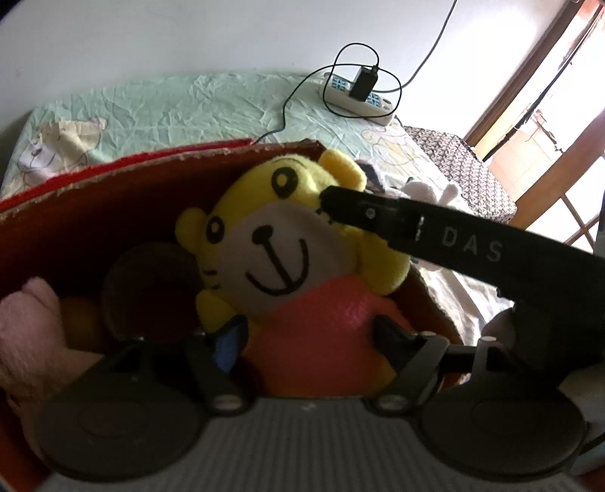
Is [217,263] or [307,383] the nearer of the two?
[307,383]

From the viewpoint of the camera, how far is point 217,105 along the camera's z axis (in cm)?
39.3

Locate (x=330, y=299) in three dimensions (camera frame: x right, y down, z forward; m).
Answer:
(0.009, 0.024, 0.136)

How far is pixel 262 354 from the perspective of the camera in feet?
0.43

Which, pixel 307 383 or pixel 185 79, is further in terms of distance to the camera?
pixel 185 79

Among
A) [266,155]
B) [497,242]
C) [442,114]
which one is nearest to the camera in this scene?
[497,242]

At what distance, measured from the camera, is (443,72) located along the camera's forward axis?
73.1cm

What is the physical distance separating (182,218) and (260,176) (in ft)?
0.20

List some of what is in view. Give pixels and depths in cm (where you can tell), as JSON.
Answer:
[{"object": "yellow tiger plush", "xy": [287, 261], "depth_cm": 14.0}, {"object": "pink plush", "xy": [30, 333]}, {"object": "red cardboard box", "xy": [114, 189], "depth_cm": 12.6}]

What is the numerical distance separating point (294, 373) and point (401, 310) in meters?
0.08

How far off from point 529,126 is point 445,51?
1501 millimetres

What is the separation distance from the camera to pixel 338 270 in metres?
0.14

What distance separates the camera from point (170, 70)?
39.2 centimetres

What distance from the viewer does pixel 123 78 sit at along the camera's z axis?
0.35 m

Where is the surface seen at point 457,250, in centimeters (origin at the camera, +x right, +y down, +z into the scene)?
(4.1, 0.0, 7.2)

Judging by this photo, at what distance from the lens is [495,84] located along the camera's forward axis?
900mm

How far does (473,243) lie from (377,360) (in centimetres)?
8.4

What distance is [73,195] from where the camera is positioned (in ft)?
0.36
